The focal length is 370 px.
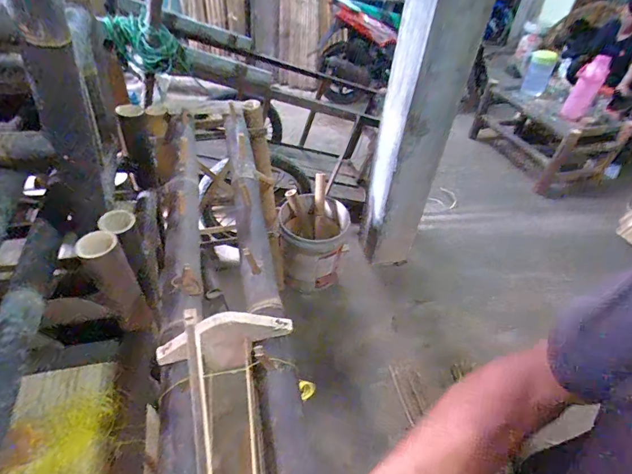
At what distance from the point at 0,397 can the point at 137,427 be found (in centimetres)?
26.1

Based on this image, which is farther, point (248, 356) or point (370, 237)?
point (370, 237)

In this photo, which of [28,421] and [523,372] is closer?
[523,372]

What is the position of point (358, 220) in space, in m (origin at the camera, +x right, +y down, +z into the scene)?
(0.226, -0.086, 1.949)

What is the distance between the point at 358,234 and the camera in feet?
6.299

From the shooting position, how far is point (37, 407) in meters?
0.812

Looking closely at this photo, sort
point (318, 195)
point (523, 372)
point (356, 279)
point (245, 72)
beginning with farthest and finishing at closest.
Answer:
point (356, 279) > point (318, 195) > point (245, 72) > point (523, 372)

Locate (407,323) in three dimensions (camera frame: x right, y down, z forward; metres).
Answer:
(0.444, 0.420, 1.775)

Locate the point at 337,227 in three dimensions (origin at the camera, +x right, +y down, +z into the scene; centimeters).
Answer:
(10.2, -4.7, 173.0)

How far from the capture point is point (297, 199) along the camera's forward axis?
163.7 centimetres

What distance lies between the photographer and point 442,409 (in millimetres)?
349

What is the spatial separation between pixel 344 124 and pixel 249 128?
160.2 cm

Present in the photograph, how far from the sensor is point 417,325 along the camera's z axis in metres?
1.767

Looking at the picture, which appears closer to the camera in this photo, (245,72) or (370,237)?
(245,72)

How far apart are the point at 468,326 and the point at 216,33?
1842 millimetres

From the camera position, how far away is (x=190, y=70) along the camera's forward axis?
4.445 ft

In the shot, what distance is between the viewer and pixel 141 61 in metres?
1.282

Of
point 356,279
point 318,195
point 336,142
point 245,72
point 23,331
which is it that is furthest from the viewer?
point 336,142

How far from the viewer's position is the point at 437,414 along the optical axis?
1.142 feet

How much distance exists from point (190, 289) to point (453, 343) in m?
1.507

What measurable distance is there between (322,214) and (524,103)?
1745 millimetres

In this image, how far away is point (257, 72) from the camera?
1.417 meters

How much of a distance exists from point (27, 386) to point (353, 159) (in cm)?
179.0
